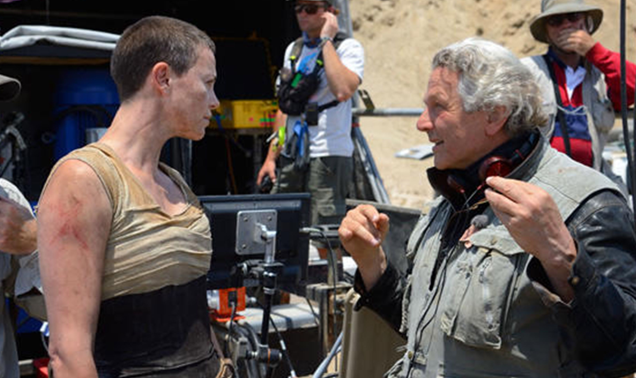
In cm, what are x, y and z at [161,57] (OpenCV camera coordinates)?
(-43, -37, 247)

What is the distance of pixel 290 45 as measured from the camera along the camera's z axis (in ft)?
21.6

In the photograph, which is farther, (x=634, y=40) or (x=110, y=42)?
(x=634, y=40)

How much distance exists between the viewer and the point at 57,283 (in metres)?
2.23

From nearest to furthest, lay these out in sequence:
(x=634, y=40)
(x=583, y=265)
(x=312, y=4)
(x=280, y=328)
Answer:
(x=583, y=265)
(x=280, y=328)
(x=312, y=4)
(x=634, y=40)

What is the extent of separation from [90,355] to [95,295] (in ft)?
0.49

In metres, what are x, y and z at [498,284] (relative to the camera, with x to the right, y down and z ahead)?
(0.49, 0.26, 2.42)

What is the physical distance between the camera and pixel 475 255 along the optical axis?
2533mm

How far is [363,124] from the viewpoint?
23909mm

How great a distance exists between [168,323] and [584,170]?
1255 millimetres

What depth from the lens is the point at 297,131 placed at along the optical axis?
6.19m

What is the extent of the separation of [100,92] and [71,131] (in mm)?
360

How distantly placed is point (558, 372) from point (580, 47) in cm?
305

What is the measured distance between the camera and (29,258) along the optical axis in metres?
3.00

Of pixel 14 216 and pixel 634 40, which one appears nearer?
pixel 14 216

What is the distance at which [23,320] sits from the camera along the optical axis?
432cm

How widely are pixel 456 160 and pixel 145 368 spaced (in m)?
1.10

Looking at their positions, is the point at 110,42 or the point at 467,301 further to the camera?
the point at 110,42

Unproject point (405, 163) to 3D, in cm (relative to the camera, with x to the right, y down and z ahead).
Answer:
(209, -61, 2138)

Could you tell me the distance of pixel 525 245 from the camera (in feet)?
7.28

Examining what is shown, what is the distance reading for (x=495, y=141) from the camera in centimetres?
267

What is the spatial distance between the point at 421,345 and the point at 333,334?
6.74 feet

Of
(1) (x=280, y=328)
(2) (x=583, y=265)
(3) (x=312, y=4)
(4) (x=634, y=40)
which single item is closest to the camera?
(2) (x=583, y=265)
